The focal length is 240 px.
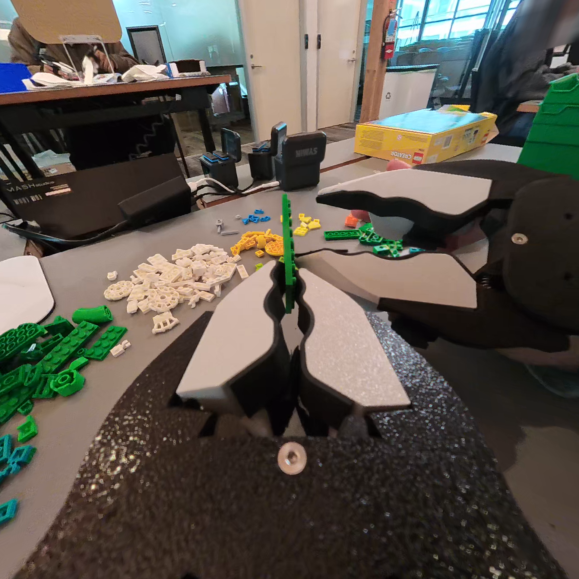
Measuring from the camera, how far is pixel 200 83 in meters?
1.299

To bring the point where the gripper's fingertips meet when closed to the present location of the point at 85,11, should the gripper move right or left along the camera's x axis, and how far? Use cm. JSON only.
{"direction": "left", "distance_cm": 82.3}

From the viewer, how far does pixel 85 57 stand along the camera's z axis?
1141 mm

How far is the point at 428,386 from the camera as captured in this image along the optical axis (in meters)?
0.068

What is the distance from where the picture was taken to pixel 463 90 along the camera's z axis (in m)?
3.866

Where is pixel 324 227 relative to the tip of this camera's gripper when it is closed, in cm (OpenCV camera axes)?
(4.9, -7.6, 19.7)

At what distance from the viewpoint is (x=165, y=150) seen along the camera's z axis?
1.400 meters

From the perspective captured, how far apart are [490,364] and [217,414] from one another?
20.4cm

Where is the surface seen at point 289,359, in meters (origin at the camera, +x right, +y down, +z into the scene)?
(0.000, 0.053, 0.184)

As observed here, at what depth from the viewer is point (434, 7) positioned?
406.0 centimetres

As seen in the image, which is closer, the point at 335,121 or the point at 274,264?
the point at 274,264

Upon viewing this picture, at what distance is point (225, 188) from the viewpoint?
1.450 feet

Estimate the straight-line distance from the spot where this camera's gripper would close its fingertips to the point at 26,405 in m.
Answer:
0.209

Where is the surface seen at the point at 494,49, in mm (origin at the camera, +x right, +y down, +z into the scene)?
(1038, -1217, 1231)

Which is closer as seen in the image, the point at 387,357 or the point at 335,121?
the point at 387,357

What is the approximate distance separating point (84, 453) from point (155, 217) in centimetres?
31.4

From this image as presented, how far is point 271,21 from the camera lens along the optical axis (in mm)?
3165

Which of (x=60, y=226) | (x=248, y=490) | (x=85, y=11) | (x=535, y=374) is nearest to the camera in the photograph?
(x=248, y=490)

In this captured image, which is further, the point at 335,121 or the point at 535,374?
the point at 335,121

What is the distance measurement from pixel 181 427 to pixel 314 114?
501.2 centimetres

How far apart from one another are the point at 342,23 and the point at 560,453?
5.458m

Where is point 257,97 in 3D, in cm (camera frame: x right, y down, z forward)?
(-46.4, -279.9, 354.2)

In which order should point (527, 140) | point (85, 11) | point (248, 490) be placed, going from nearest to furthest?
point (248, 490) → point (527, 140) → point (85, 11)

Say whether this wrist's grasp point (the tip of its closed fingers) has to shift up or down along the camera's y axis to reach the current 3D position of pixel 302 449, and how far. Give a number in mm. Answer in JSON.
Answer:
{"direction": "down", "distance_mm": 44}

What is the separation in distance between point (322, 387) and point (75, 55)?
184.5cm

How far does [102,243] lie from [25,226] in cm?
11.3

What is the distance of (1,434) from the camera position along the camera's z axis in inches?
6.24
